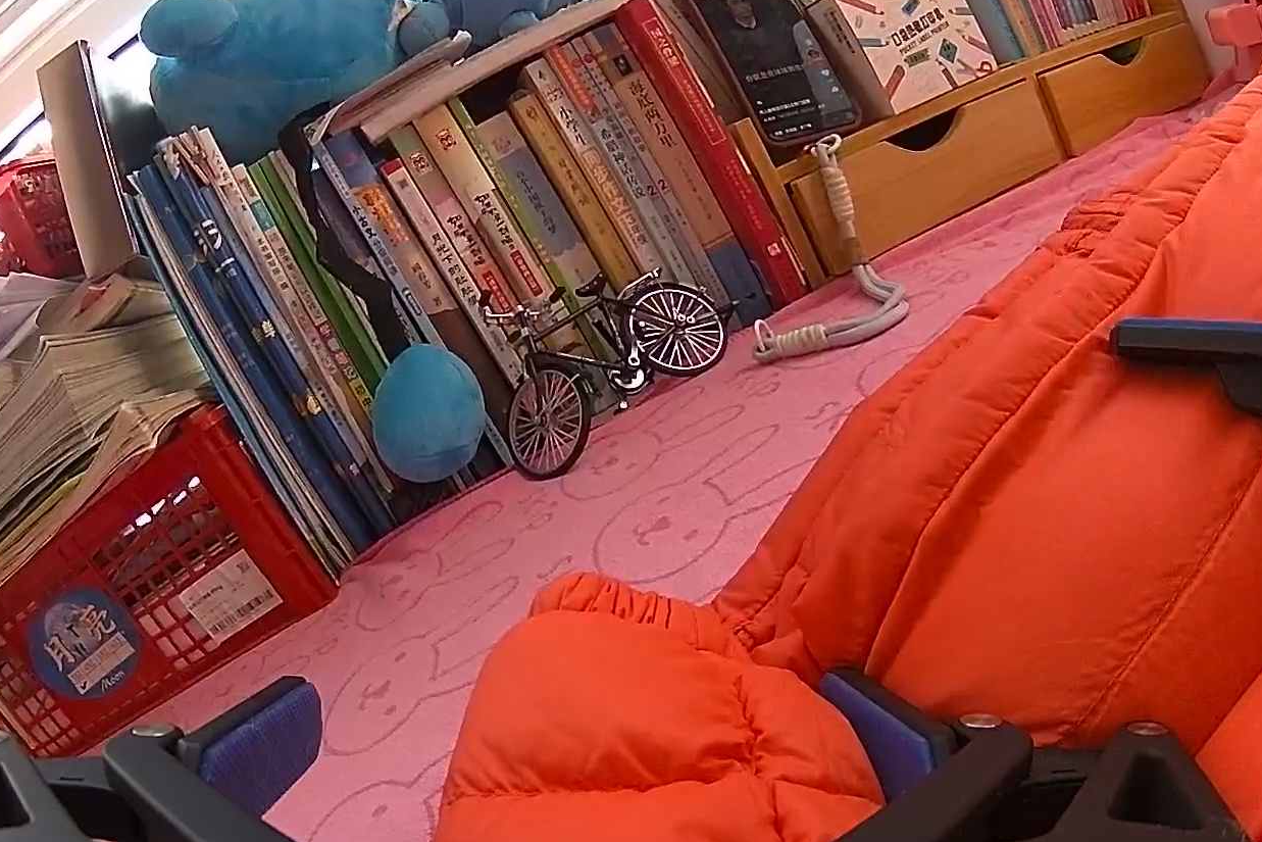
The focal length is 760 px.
**Question:** If the orange quilted puffer garment at x=1042, y=533 were shoved to the left across the picture, would it head toward the edge or the middle? Answer in JSON.
**Answer:** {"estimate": "the middle"}

**Question:** Is the blue plush ball's center x pixel coordinate greater than the model bicycle's? Answer in JSON.
**Answer:** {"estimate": "no"}

**Question:** Suppose a calibration error shifted a marker from the model bicycle to the blue plush ball. In which direction is the shift, right or left? Answer in JSON.
**Answer:** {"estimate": "left"}

